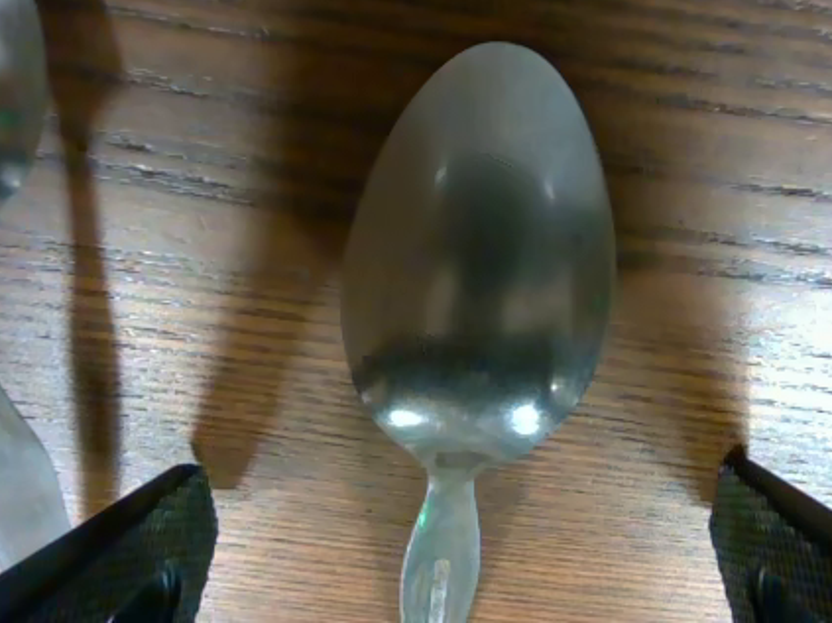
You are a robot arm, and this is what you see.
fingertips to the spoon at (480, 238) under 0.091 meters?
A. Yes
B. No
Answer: A
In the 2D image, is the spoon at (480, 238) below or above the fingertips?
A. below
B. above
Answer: B
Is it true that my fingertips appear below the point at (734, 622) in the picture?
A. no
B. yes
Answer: A
